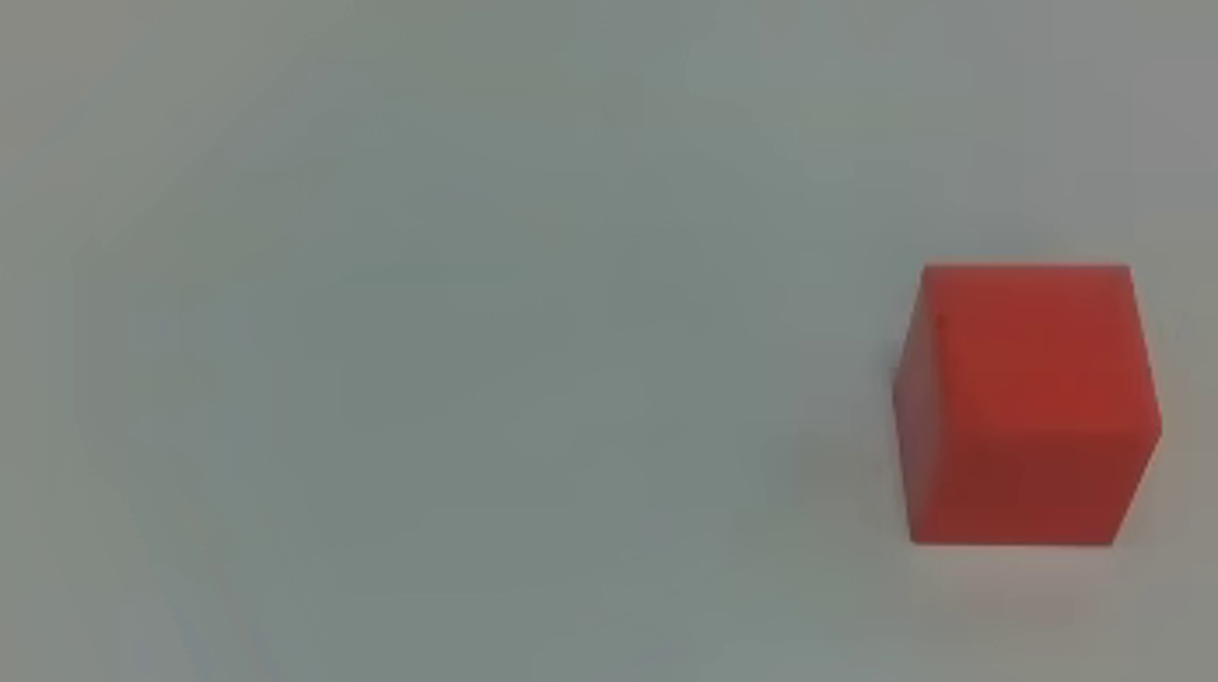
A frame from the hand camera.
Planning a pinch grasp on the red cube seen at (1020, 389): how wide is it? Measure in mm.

52

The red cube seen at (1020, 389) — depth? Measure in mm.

388

